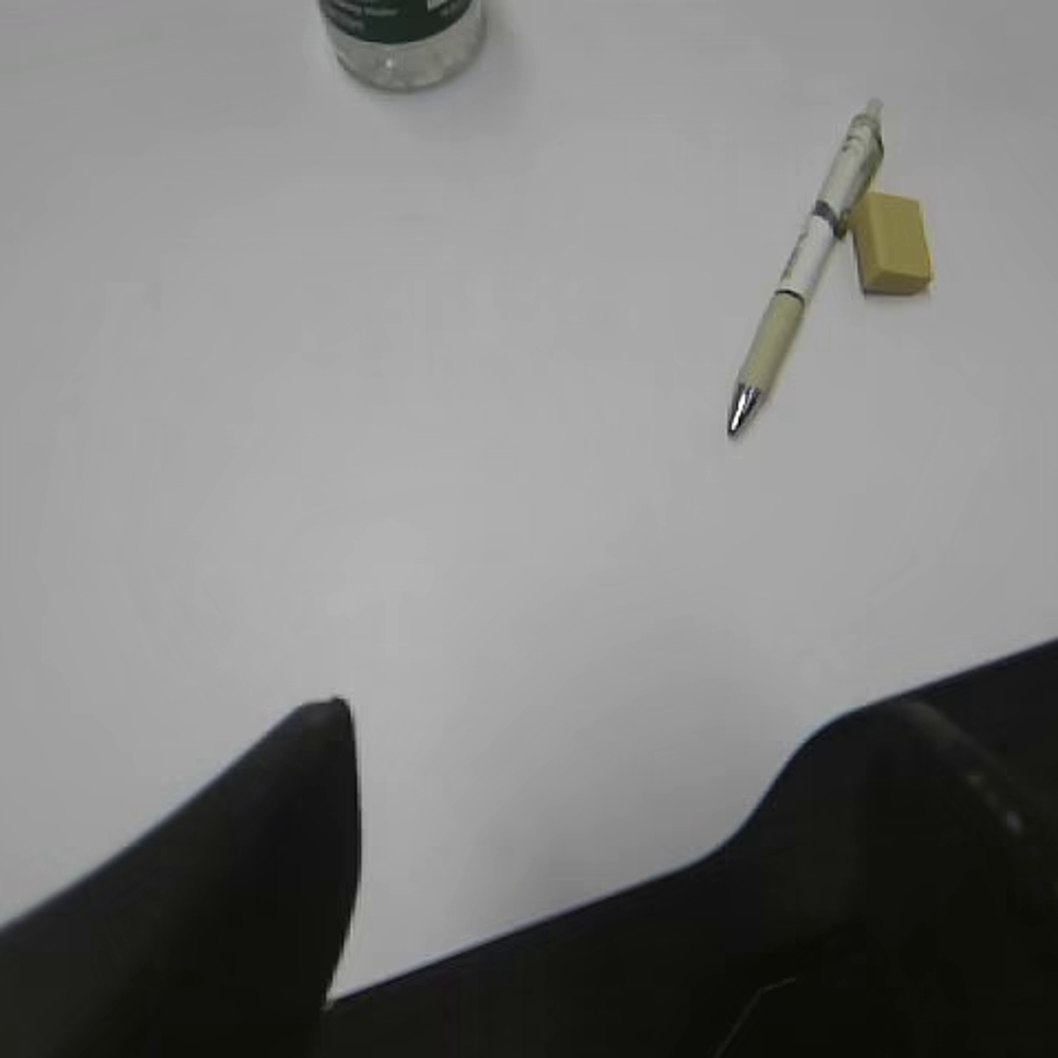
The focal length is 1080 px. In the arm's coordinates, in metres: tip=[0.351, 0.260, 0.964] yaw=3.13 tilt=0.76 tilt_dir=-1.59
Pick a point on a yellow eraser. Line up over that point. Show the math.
Yellow eraser: pixel (889, 236)
Spot straight below the gripper: (584, 891)
Error right in the picture ≈ 0.100 m
Error up in the picture ≈ 0.208 m
Picture right, in the arm's axes = (cos(yaw), sin(yaw)) = (cos(3.13), sin(3.13)) = (-1.000, 0.012)
Picture up, in the arm's axes = (-sin(yaw), cos(yaw)) = (-0.012, -1.000)
Move = error right * picture right + error up * picture up = 0.100 * (-1.000, 0.012) + 0.208 * (-0.012, -1.000) = (-0.102, -0.207) m
New position = tip + move = (0.351, 0.260) + (-0.102, -0.207) = (0.249, 0.053) m
Length of the move = sqrt((-0.102)^2 + (-0.207)^2) = 0.231 m
Already lined up (within 0.02 m)? 0.231 >= 0.02, so no
